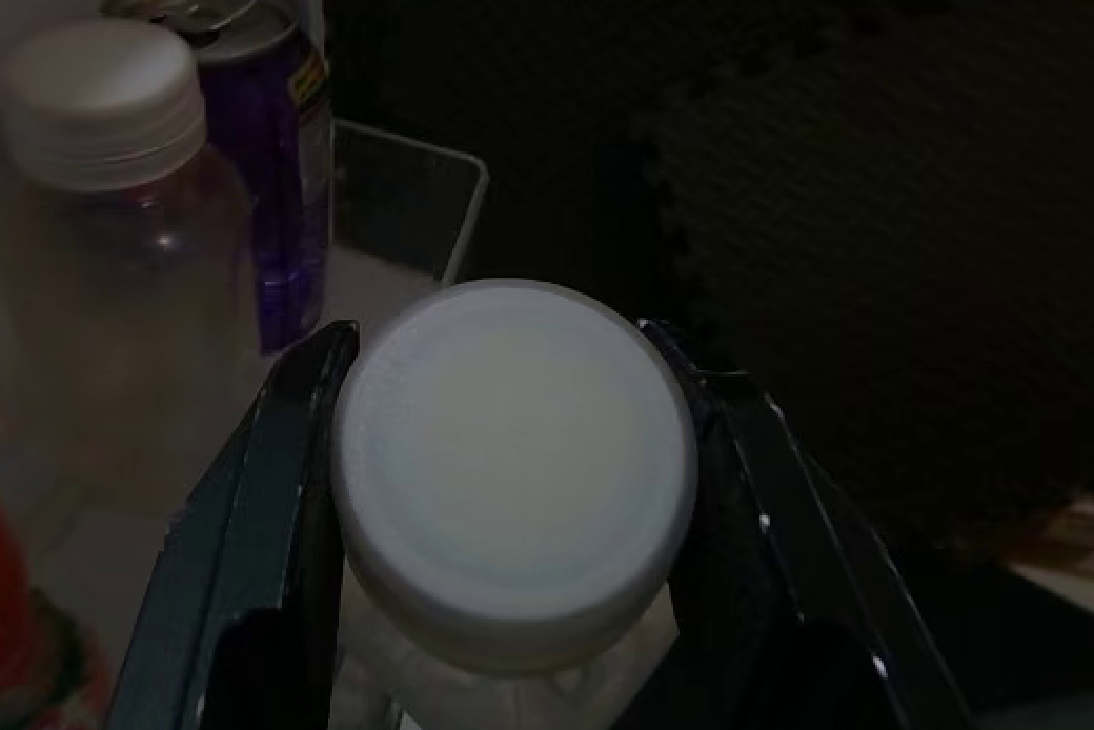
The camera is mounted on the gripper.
Query: If the camera photo were rotated 180 degrees, which side of the white lid would the white cap at [104, 106] appear on: left or right?
Result: Right
Query: If the robot visits the white cap at [104, 106] first and then the white lid, which way does it travel between them, left or right?
Result: Right
Query: For a time-of-flight sensor at the lens, would the bottle at [118, 215] or the white lid return its echo later? Answer the white lid or the bottle at [118, 215].
Result: The bottle
Query: Suppose a cable pulls the white lid and the white cap at [104, 106] toward the lens at the same speed. Does the white cap at [104, 106] arrive first?
Result: No
Query: Suppose the arm on whichever side of the frame is closer handles the bottle at [118, 215]. Is that the right-side arm?
Result: No
